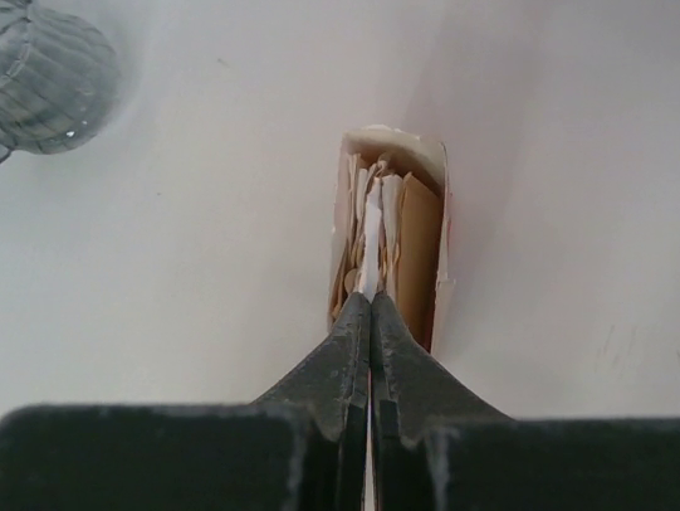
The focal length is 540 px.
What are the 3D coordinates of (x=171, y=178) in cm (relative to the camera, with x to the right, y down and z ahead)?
(-12.8, -6.0, 42.4)

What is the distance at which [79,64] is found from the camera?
39.1 centimetres

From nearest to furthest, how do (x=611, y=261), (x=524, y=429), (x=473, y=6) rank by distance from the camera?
(x=524, y=429) → (x=611, y=261) → (x=473, y=6)

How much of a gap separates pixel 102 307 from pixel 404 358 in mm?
376

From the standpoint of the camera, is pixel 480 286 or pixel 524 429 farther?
pixel 480 286

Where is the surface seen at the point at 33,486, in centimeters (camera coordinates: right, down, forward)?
(-1.7, 1.3, 3.2)

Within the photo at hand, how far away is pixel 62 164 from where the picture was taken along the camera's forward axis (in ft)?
1.42

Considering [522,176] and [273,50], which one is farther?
[273,50]

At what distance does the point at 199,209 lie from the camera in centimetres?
41.9

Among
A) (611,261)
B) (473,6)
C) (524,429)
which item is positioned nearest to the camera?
(524,429)

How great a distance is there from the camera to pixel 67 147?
1.376ft

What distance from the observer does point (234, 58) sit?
426 mm

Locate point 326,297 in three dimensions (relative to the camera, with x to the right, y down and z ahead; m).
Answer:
(-0.009, 0.031, 0.404)

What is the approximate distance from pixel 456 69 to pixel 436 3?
5.7 centimetres

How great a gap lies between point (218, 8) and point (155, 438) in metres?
0.46

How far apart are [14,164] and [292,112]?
22.3 centimetres

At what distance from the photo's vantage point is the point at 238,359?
0.41 m

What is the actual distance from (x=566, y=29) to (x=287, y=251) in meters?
0.27

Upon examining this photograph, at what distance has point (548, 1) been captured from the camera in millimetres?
403

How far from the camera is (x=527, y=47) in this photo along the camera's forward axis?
0.40 m

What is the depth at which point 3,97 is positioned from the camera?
357 mm

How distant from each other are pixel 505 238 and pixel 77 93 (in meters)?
0.33
